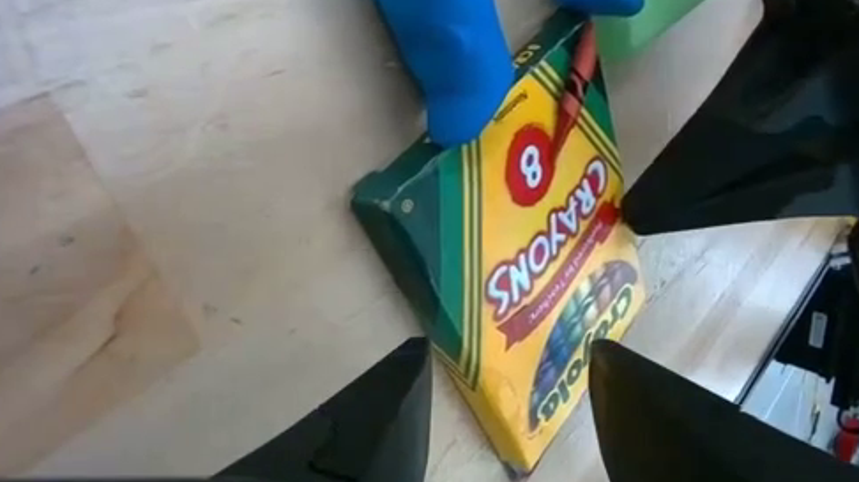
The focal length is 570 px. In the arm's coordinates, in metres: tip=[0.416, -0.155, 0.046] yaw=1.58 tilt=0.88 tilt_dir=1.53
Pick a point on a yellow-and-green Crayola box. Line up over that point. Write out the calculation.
Yellow-and-green Crayola box: at (486, 214)
Spot straight below the gripper: (439, 331)
Error right in the image ≈ 0.013 m
Error up in the image ≈ 0.023 m
Image right, in the arm's axes = (cos(yaw), sin(yaw)) = (cos(1.58), sin(1.58)) = (-0.009, 1.000)
Image up, in the arm's axes = (-sin(yaw), cos(yaw)) = (-1.000, -0.009)
Move = error right × image right + error up × image up = 0.013 × (-0.009, 1.000) + 0.023 × (-1.000, -0.009) = (-0.023, 0.013) m
New position = tip + move = (0.416, -0.155) + (-0.023, 0.013) = (0.393, -0.142) m
Distance to move = √((-0.023)² + 0.013²) = 0.026 m
Lined up before the move (within 0.02 m)? 0.026 ≥ 0.02, so no
